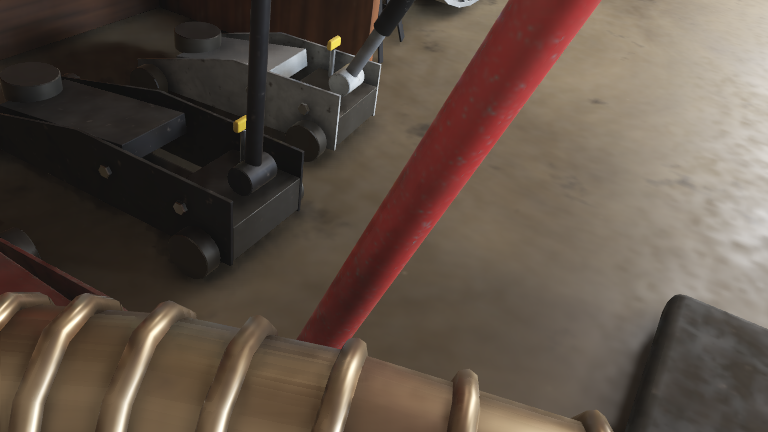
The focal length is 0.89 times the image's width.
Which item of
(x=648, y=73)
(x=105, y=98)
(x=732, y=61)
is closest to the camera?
(x=105, y=98)

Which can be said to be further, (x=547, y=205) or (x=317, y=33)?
(x=317, y=33)

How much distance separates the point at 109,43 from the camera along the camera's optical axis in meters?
1.521

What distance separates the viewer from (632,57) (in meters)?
1.878

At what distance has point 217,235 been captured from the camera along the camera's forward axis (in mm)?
933

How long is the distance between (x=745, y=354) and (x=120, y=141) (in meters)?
0.907

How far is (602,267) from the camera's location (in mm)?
1104

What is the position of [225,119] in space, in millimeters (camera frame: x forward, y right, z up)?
(1056, -245, 149)

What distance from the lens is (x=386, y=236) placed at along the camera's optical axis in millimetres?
287

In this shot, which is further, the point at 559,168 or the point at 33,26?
the point at 33,26

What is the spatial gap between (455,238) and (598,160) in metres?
0.445

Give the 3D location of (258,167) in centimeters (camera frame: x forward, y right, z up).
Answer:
(94.8, -17.4, 6.7)

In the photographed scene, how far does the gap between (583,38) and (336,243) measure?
1.223 meters

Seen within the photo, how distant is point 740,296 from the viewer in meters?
1.090

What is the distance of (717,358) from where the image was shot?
2.897 ft

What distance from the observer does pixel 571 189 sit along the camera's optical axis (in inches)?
50.52

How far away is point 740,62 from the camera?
6.428 ft

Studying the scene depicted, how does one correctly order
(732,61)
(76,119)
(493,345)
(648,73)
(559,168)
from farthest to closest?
(732,61)
(648,73)
(559,168)
(76,119)
(493,345)

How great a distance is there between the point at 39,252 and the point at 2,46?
0.645 metres

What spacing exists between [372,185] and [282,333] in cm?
38.8

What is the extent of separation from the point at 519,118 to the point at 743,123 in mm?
576

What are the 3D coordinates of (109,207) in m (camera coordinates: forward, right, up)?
(1.061, -0.427, 0.013)
